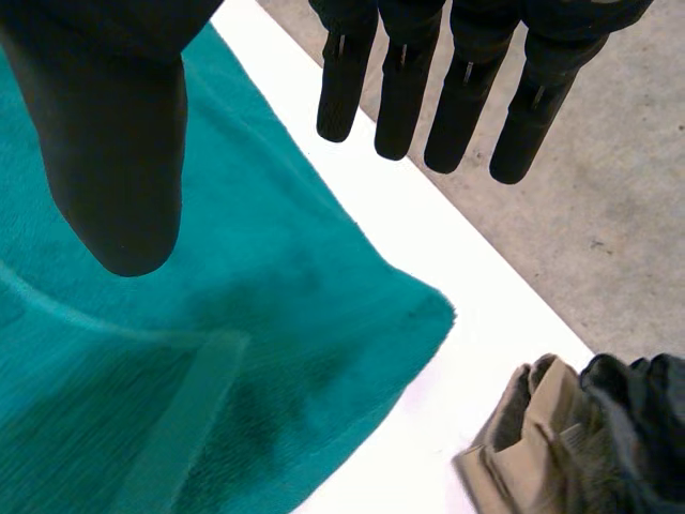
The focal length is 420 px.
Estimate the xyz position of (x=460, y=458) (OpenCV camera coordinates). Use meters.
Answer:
(0.083, 0.140, 0.286)

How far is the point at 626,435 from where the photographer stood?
0.246 metres

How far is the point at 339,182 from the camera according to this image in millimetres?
465

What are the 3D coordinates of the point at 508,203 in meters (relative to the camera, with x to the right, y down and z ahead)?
(0.248, -0.072, 0.615)

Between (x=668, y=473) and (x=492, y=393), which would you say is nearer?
(x=668, y=473)

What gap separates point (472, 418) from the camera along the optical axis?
0.340 meters

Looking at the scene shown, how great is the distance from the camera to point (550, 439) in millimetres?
284

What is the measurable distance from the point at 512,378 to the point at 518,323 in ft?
0.389

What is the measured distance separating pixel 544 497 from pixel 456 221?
416 millimetres

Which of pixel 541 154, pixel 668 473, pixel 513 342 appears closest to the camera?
pixel 668 473

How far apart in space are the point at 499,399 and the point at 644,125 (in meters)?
0.389

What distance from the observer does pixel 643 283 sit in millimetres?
554

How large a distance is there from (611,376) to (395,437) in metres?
0.175

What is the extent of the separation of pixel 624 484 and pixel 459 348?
0.170 meters

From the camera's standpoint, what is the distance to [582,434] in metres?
0.320

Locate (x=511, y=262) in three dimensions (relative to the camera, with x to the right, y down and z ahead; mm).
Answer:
(260, 14, 635)

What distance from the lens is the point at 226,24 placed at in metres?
0.576

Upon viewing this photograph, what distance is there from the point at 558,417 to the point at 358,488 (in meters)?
0.178

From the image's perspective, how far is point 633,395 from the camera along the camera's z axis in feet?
0.918

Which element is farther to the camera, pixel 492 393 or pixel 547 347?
pixel 547 347

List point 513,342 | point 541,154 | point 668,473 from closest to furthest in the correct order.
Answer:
point 668,473
point 513,342
point 541,154

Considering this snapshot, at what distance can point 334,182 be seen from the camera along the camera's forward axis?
457 mm
